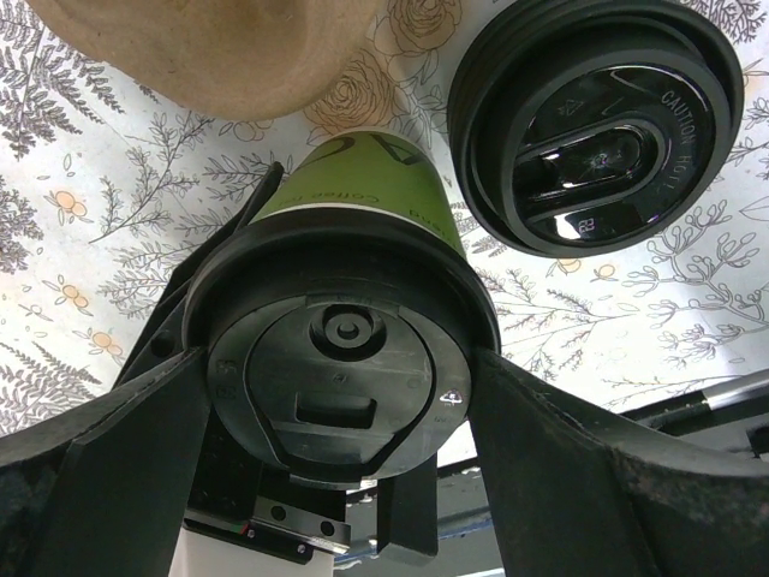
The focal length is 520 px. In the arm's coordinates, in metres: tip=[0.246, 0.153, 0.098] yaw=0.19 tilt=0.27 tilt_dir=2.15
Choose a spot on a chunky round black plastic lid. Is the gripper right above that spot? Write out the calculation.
Chunky round black plastic lid: at (597, 93)
Going straight down, the gripper lands at: (336, 358)
Gap right in the image ≈ 0.072 m
Gap up in the image ≈ 0.061 m
Image right, in the arm's axes = (cos(yaw), sin(yaw)) = (cos(0.19), sin(0.19)) = (0.982, 0.189)
Image up, in the arm's axes = (-sin(yaw), cos(yaw)) = (-0.189, 0.982)
Move = gap right · image right + gap up · image up = 0.072 · (0.982, 0.189) + 0.061 · (-0.189, 0.982) = (0.059, 0.074) m
Target = tip + move = (0.246, 0.153) + (0.059, 0.074) = (0.305, 0.227) m
Length of the move = √(0.059² + 0.074²) = 0.095 m
Lined up (within 0.02 m)? 0.095 ≥ 0.02, so no
